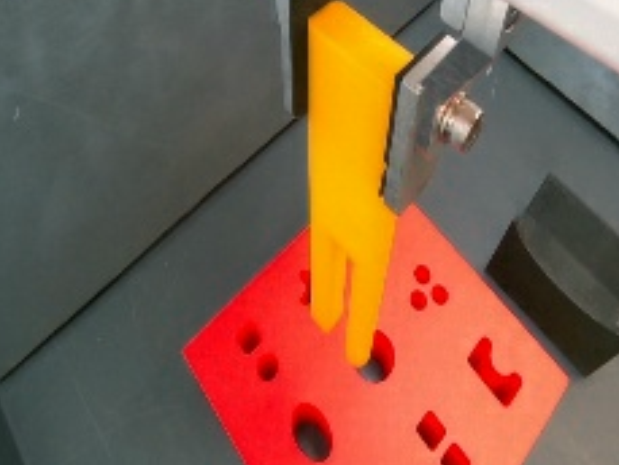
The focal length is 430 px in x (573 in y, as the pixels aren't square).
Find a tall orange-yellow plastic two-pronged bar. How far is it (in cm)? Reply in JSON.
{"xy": [352, 66], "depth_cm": 13.0}
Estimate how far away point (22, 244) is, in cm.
36.8
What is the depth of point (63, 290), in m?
0.386
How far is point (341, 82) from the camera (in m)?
0.137
